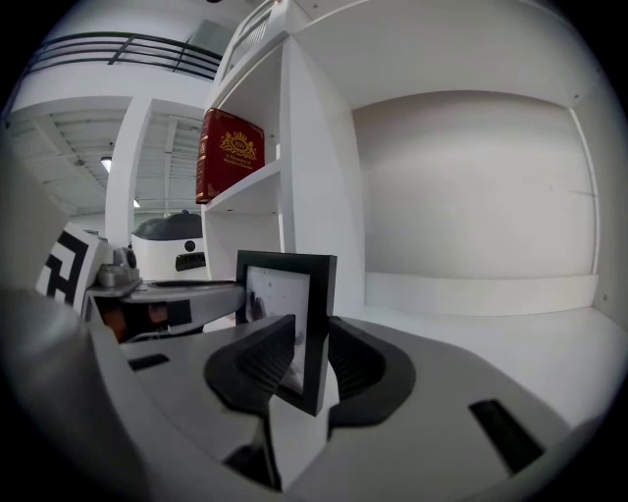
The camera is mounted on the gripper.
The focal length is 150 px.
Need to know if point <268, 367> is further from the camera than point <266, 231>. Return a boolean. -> false
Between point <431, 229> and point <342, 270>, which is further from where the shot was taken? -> point <431, 229>
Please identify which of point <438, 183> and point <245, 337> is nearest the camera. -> point <245, 337>
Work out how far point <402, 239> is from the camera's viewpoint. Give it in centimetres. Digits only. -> 32.1
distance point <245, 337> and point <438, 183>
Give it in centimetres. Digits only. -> 41.2
